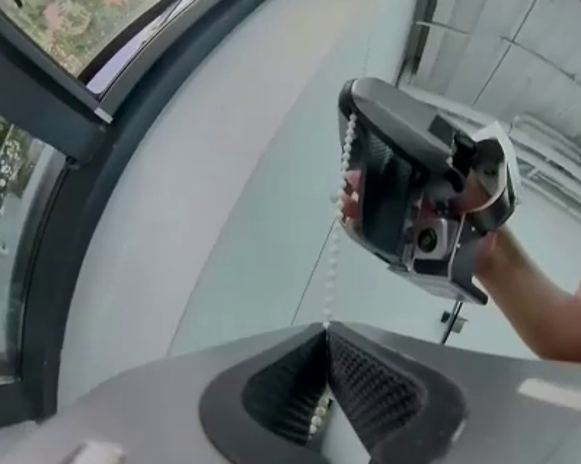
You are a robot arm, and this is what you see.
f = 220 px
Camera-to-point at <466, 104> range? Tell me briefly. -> Close to 142.8cm.
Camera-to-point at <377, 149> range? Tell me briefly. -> Close to 14.6cm.
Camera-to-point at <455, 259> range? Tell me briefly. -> Close to 11.8cm.
